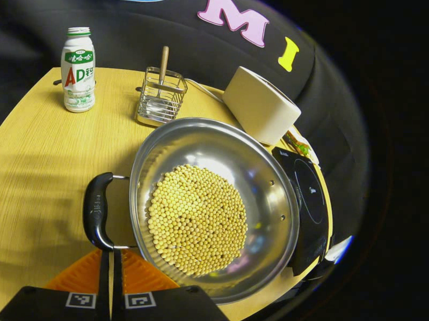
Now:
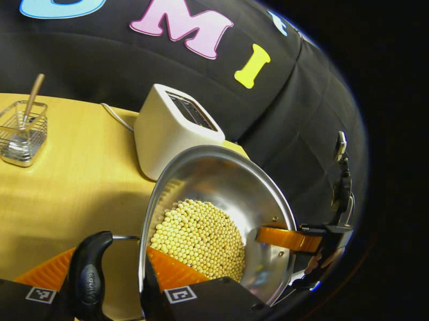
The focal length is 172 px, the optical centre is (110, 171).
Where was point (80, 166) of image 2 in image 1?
hidden
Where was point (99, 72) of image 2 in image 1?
[176, 51]
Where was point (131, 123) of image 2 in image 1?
[221, 98]
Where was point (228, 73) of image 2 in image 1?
[274, 58]
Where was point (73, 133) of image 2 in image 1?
[184, 104]
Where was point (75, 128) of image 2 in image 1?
[183, 100]
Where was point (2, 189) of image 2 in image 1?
hidden
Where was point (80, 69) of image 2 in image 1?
[159, 48]
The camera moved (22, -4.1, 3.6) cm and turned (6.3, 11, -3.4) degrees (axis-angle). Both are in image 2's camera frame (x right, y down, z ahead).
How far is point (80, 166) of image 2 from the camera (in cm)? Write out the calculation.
Match in image 1: hidden, so can't triangulate
Estimated depth ~ 35.0 cm
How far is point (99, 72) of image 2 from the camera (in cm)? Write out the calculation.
Match in image 1: (176, 51)
Lens distortion: too large to triangulate
Estimated depth ~ 52.5 cm
